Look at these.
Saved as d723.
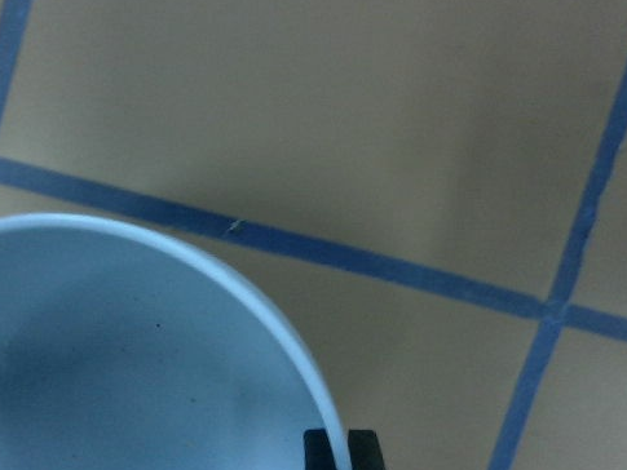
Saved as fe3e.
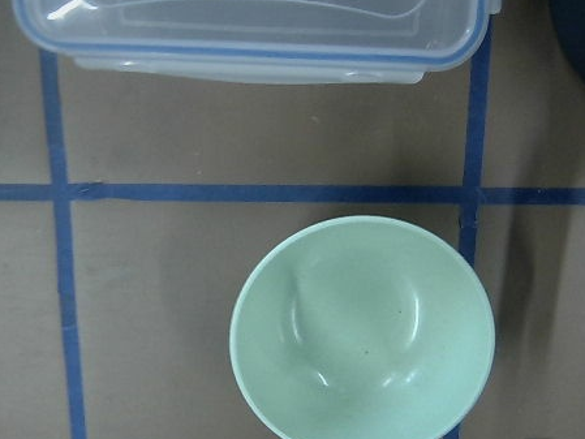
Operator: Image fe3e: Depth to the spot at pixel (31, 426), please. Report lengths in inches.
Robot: 15.1 inches
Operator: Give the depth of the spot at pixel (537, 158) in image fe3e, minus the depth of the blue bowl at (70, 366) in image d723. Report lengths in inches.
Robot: 6.0 inches
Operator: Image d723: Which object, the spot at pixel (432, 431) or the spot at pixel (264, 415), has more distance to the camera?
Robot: the spot at pixel (432, 431)
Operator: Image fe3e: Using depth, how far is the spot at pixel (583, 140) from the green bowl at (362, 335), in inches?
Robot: 6.5 inches
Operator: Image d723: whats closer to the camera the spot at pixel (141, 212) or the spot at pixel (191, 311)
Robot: the spot at pixel (191, 311)
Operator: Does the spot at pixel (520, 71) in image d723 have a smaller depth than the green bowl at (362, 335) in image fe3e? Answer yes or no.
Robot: yes
